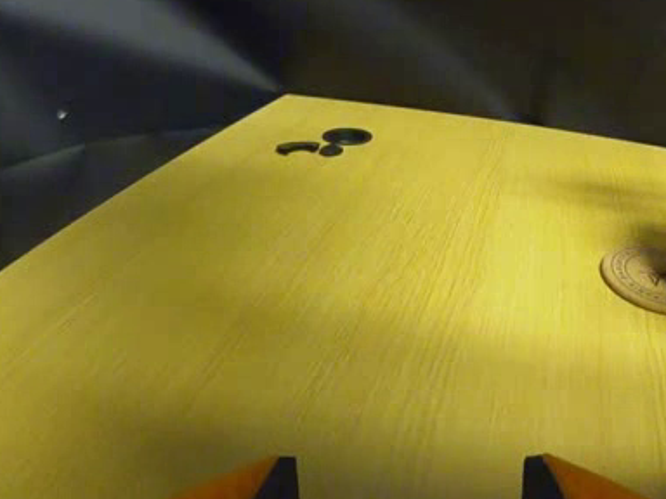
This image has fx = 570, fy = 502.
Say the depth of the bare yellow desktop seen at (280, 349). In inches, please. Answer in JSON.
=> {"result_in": 11.6}
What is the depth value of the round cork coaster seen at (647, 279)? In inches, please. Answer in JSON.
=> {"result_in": 13.4}
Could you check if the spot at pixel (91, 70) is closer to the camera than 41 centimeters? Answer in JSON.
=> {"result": false}
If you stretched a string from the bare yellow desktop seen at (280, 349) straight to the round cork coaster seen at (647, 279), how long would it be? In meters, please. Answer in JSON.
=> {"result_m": 0.252}
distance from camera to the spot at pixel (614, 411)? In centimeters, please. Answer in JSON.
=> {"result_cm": 24.3}
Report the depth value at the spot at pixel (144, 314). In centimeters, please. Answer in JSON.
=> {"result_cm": 32.0}
